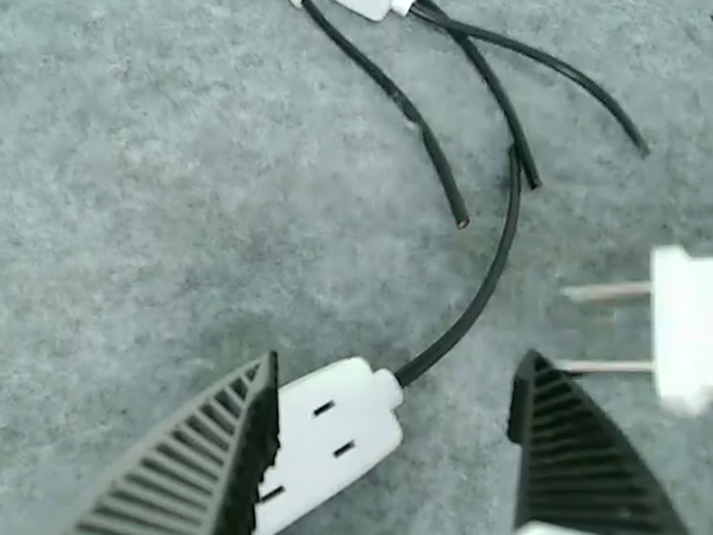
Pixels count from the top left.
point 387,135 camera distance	23.4 cm.
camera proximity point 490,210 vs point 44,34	Point 44,34.
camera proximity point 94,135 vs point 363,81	Point 94,135.
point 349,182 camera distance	22.3 cm.
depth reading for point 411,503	20.0 cm.
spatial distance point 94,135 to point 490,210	14.1 cm.
